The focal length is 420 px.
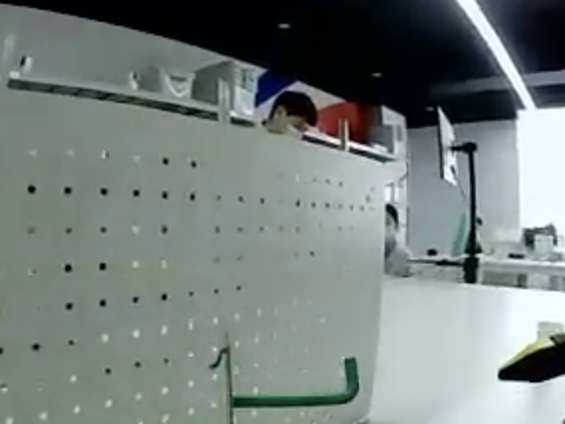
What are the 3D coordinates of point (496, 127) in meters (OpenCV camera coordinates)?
(2.973, -1.171, 5.165)

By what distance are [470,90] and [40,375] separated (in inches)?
211.16

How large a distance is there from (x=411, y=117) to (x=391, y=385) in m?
5.182

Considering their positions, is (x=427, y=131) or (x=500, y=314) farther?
(x=427, y=131)

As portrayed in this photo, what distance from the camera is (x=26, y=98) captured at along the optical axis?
224 millimetres

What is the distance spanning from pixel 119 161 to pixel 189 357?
0.544 ft

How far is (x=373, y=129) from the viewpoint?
15.925 ft

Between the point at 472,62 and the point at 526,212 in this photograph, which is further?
the point at 526,212

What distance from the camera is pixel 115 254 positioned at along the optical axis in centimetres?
27.4

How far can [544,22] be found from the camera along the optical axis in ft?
10.091

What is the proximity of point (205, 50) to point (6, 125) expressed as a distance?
3564mm

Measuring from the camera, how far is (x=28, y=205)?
8.92 inches

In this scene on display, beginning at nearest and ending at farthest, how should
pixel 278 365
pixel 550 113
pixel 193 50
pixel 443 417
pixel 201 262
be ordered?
pixel 201 262, pixel 278 365, pixel 443 417, pixel 193 50, pixel 550 113

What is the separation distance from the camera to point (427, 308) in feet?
4.514

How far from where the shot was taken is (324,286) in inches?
18.01

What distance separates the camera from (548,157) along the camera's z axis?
4718mm

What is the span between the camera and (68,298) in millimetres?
246

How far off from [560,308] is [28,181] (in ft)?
5.414

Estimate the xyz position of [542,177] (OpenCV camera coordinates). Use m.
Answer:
(3.445, -0.498, 4.749)

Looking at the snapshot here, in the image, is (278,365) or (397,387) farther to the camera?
(397,387)

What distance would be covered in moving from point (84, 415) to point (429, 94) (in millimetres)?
5275

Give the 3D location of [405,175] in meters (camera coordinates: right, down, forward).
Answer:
(1.534, -0.462, 5.057)

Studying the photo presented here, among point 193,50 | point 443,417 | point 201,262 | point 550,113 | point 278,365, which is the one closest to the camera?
point 201,262
